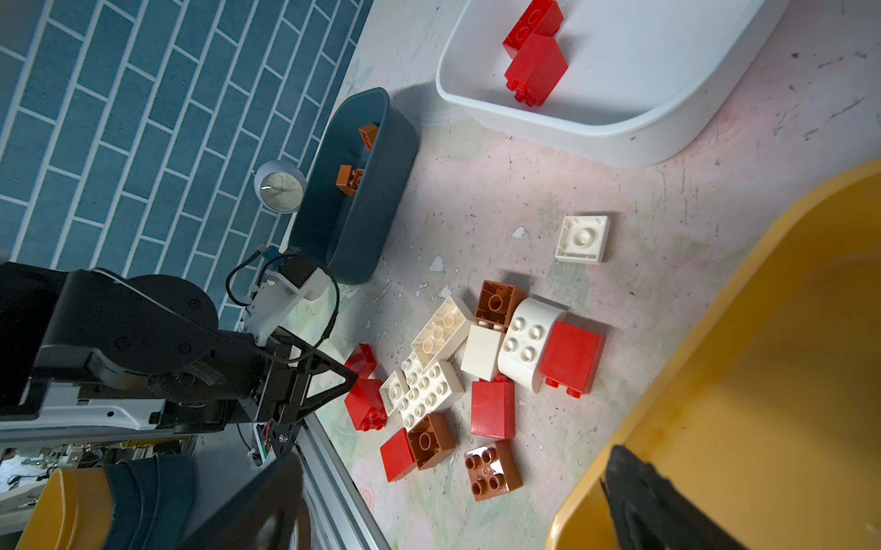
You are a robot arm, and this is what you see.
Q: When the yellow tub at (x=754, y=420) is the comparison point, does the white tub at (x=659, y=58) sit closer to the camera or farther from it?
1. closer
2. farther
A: 2.
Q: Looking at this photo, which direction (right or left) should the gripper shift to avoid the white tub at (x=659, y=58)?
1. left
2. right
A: 1.
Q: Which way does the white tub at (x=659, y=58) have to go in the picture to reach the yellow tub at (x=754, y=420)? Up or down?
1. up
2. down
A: 2.
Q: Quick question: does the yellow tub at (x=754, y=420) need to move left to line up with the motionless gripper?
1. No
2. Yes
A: 2.
